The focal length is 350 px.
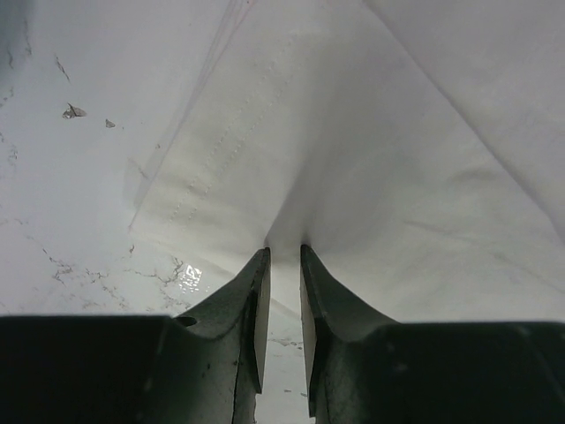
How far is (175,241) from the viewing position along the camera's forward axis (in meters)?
0.173

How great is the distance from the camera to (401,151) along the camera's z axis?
0.387ft

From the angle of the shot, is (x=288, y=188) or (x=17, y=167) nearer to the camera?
(x=288, y=188)

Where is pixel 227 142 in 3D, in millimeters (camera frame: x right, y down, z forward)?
(-23, -27, 131)

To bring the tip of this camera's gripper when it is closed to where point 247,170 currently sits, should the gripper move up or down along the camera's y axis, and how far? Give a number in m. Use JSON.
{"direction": "up", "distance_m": 0.036}

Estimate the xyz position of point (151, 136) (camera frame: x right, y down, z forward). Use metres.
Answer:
(-0.054, -0.030, 0.136)

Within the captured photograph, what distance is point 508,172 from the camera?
11.4 cm

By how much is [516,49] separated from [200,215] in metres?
0.128

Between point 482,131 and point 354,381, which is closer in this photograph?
point 354,381

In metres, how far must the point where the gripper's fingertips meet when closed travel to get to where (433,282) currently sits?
0.067

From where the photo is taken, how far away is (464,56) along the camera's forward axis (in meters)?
0.097

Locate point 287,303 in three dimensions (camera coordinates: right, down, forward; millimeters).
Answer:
(0, 48, 183)

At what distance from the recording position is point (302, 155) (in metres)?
0.127

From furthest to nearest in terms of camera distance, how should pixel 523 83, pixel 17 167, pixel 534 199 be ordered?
pixel 17 167 > pixel 534 199 > pixel 523 83

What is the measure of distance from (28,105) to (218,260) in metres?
0.104

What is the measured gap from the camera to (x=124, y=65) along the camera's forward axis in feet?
0.396

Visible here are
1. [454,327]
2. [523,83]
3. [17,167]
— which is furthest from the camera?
[17,167]

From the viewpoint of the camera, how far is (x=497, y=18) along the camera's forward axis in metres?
0.090

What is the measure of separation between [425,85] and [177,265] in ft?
0.476

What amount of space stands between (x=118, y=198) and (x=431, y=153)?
137mm

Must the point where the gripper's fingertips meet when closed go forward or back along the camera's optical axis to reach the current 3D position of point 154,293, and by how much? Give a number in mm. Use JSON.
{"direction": "forward", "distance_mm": 57}

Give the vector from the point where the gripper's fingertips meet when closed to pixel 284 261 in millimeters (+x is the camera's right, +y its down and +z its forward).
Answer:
(0, 4, 15)

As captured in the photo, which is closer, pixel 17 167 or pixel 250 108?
pixel 250 108

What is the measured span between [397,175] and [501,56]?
0.152 feet

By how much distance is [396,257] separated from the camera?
0.147m

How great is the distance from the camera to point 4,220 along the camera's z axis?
7.60 inches

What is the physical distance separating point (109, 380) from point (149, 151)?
125mm
